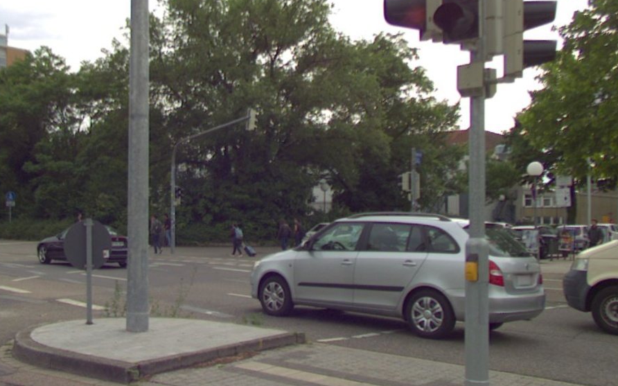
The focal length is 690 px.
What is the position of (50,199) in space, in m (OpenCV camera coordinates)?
(-16.13, 0.34, 41.19)

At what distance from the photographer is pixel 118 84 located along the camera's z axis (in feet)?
150

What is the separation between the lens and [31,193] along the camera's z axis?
46.9 meters

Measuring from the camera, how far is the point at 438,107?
6514cm

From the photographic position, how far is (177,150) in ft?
129

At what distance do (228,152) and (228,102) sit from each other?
763cm

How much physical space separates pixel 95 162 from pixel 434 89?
84.7 ft

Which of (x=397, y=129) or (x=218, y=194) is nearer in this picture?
(x=218, y=194)

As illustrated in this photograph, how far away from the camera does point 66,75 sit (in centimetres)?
4139

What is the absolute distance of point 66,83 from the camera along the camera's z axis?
41.7 metres

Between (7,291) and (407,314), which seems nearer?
(407,314)

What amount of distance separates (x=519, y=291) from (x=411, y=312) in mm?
1317

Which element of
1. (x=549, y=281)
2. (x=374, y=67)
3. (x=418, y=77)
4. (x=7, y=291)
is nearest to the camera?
(x=549, y=281)

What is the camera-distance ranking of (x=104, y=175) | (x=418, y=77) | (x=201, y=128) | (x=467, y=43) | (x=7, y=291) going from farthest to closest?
(x=418, y=77)
(x=104, y=175)
(x=201, y=128)
(x=7, y=291)
(x=467, y=43)

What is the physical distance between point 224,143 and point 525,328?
29713mm

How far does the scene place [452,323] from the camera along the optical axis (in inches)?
338

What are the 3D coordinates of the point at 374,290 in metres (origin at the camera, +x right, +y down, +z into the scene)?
(0.80, 1.22, 9.15)

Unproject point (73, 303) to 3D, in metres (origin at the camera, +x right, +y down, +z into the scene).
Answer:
(-4.06, 1.86, 11.41)

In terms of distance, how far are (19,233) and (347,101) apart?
2133 cm

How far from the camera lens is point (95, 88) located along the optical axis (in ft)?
136

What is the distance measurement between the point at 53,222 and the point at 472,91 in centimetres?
3885

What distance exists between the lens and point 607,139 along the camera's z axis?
802 inches

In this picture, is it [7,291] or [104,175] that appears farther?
[104,175]
